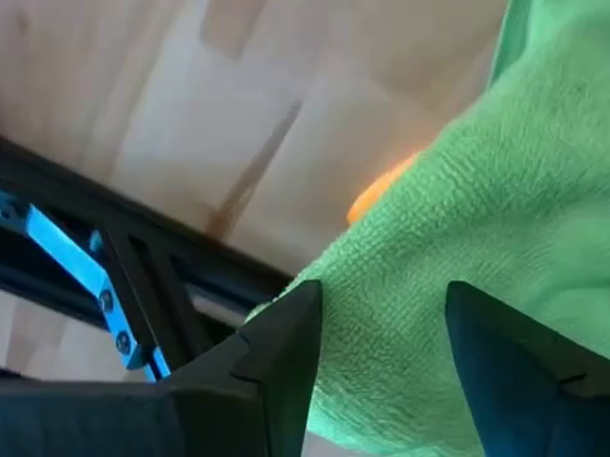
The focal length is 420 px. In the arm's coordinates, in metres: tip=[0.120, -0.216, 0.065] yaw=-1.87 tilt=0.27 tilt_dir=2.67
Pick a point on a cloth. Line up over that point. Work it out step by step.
Cloth: pixel (386, 355)
Where the gripper would land: (389, 302)
Offset right in the picture ≈ -0.001 m
Offset up in the picture ≈ -0.012 m
Picture right, in the arm's axes = (cos(yaw), sin(yaw)) = (cos(-1.87), sin(-1.87)) = (-0.295, -0.956)
Picture up, in the arm's axes = (-sin(yaw), cos(yaw)) = (0.956, -0.295)
Move = offset right × picture right + offset up × picture up = -0.001 × (-0.295, -0.956) + (-0.012) × (0.956, -0.295) = (-0.011, 0.004) m
New position = tip + move = (0.120, -0.216) + (-0.011, 0.004) = (0.109, -0.212) m
Distance to move = √((-0.011)² + 0.004²) = 0.012 m
Lined up before the move (within 0.02 m)? 0.012 < 0.02, so yes
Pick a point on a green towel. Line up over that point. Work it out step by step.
Green towel: pixel (581, 188)
Where the gripper would land: (389, 302)
Offset right in the picture ≈ 0.055 m
Offset up in the picture ≈ 0.020 m
Picture right, in the arm's axes = (cos(yaw), sin(yaw)) = (cos(-1.87), sin(-1.87)) = (-0.295, -0.956)
Picture up, in the arm's axes = (-sin(yaw), cos(yaw)) = (0.956, -0.295)
Move = offset right × picture right + offset up × picture up = 0.055 × (-0.295, -0.956) + 0.020 × (0.956, -0.295) = (0.003, -0.058) m
New position = tip + move = (0.120, -0.216) + (0.003, -0.058) = (0.123, -0.274) m
Distance to move = √(0.003² + (-0.058)²) = 0.058 m
Lined up before the move (within 0.02 m)? 0.058 ≥ 0.02, so no
